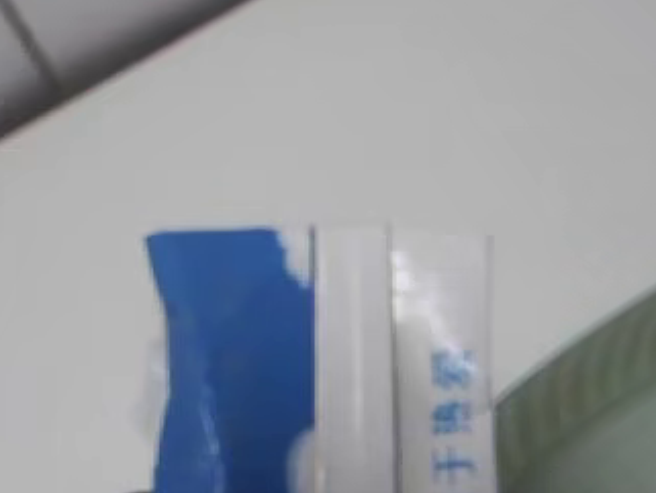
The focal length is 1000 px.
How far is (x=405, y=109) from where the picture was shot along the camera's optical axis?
42.7 centimetres

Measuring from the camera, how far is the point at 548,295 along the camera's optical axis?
0.39 metres

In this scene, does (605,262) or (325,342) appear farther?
(605,262)

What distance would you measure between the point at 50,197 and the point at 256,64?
107 mm

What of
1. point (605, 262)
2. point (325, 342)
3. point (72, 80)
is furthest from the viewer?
point (72, 80)

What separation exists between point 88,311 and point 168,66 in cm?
11.9

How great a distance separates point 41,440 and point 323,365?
0.31m

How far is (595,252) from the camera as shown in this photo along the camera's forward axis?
38.9cm

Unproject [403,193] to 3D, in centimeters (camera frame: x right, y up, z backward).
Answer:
(3.1, 2.2, -41.1)

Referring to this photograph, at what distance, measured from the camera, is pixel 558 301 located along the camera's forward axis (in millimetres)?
383

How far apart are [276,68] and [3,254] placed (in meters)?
0.14

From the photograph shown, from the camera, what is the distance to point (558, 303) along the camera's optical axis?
38.2 cm

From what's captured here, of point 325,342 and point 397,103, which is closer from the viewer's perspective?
point 325,342

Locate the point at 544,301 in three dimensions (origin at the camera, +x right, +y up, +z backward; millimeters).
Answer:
(82, -21, -384)

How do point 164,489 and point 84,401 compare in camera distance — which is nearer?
point 164,489

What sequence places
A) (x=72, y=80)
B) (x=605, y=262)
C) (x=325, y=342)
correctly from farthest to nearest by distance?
(x=72, y=80), (x=605, y=262), (x=325, y=342)

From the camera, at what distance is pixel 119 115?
1.453ft

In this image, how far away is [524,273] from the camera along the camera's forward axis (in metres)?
0.39

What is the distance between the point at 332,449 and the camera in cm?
9.6

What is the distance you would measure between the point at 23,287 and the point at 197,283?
33.3 cm

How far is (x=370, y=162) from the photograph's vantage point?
41.9cm

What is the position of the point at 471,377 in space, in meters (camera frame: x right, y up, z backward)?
(0.014, -0.013, -0.099)
